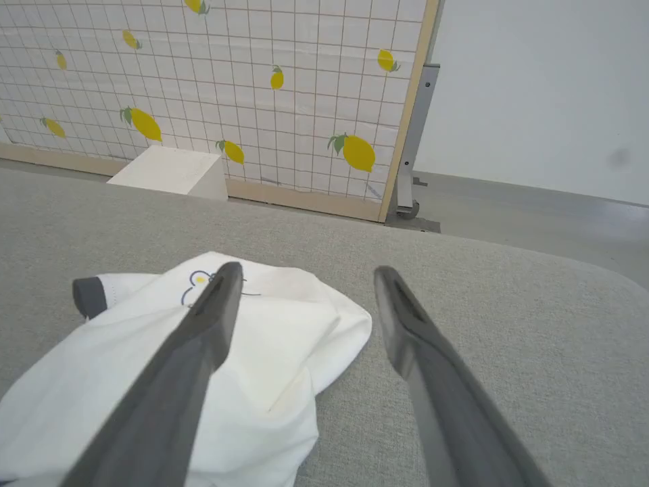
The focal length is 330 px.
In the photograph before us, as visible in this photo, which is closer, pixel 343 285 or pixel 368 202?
pixel 343 285

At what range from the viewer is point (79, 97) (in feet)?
2.799

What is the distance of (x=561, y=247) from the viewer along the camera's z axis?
939 mm

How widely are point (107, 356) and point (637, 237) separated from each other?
4.225 ft

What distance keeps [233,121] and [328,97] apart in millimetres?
253

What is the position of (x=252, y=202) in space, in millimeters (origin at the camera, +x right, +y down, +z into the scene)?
(-218, -123, 991)

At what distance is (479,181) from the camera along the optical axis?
1.033 meters

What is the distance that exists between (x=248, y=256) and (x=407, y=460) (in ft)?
0.698

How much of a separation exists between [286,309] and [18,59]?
114.5 centimetres

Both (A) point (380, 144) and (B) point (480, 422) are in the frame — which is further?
(A) point (380, 144)

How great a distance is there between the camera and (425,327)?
0.276 ft

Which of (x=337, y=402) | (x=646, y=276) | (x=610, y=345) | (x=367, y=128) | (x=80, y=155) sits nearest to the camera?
(x=337, y=402)

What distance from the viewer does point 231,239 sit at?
0.346 m

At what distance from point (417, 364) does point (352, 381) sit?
18.0cm

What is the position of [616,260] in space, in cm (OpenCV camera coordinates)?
(76.3, 4.5, 91.8)

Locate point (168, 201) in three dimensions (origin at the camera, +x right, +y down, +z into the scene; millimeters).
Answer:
(-191, -51, 392)

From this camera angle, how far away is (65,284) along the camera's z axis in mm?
279

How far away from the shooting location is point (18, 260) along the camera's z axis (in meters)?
0.297

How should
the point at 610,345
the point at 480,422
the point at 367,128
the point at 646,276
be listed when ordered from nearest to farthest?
1. the point at 480,422
2. the point at 610,345
3. the point at 367,128
4. the point at 646,276

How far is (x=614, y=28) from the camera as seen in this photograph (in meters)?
0.721

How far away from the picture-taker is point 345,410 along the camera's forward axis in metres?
0.227

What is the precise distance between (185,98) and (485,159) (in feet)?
2.703

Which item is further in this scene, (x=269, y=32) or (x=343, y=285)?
(x=269, y=32)
